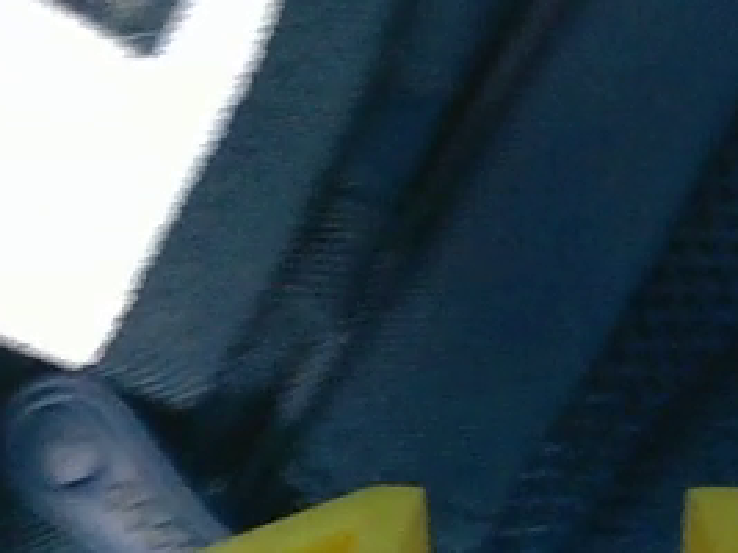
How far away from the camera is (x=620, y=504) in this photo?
0.12m

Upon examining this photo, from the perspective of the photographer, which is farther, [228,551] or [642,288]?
[642,288]

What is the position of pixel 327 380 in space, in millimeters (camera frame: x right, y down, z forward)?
(-4, 10, 116)

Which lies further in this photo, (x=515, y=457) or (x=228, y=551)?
(x=515, y=457)

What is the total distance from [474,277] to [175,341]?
0.03 meters

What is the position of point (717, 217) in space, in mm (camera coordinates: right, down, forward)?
(37, -6, 113)

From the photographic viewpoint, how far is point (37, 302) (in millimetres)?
106

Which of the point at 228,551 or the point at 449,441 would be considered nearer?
the point at 228,551

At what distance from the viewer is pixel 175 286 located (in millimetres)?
108

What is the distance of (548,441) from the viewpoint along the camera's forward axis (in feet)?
0.38

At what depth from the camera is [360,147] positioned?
0.11 metres

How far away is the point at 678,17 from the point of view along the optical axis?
0.350 feet

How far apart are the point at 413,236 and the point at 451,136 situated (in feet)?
0.04

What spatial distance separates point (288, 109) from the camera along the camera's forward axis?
10.3cm

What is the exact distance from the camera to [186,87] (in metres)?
0.10

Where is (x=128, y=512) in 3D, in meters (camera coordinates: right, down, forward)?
(-0.023, 0.023, 0.115)

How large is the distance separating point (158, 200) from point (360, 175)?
0.02m

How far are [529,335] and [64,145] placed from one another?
4.9cm

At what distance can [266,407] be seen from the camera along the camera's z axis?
11.8 centimetres
